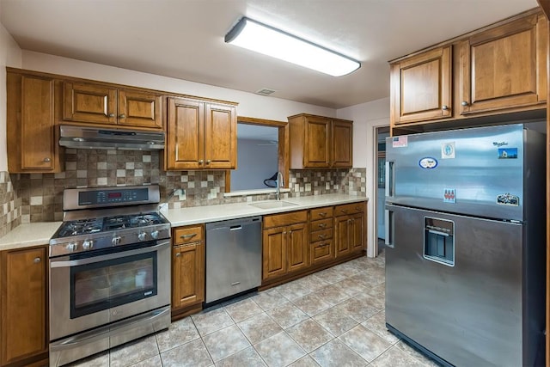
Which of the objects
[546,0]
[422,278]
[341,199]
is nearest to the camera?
[546,0]

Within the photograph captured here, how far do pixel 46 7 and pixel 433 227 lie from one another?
296 cm

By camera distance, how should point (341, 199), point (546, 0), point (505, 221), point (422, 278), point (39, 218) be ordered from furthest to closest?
point (341, 199)
point (39, 218)
point (422, 278)
point (505, 221)
point (546, 0)

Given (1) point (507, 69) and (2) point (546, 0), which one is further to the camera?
(1) point (507, 69)

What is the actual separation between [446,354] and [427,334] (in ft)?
0.47

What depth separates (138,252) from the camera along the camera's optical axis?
79.7 inches

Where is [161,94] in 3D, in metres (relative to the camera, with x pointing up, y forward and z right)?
(0.86, 2.43, -1.09)

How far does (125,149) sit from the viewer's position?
2539 millimetres

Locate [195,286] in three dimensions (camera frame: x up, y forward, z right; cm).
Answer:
(-97, 236, -75)

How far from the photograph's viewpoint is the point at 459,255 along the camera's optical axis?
5.43 ft

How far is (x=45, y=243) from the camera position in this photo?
5.68 ft

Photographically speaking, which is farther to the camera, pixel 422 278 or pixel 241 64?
pixel 241 64

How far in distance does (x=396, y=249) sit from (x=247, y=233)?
1395 millimetres

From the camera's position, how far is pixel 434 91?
198cm

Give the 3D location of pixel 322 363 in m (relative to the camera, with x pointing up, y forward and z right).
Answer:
(-1.27, 1.78, 0.34)

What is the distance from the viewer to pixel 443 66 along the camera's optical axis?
6.35 ft

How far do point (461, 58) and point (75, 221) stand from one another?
338 cm

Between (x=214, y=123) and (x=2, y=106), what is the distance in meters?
1.60

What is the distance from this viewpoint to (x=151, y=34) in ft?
6.33

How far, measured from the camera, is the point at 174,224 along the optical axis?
220 centimetres

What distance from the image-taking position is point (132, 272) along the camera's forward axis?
204 cm

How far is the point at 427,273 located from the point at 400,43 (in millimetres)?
1795
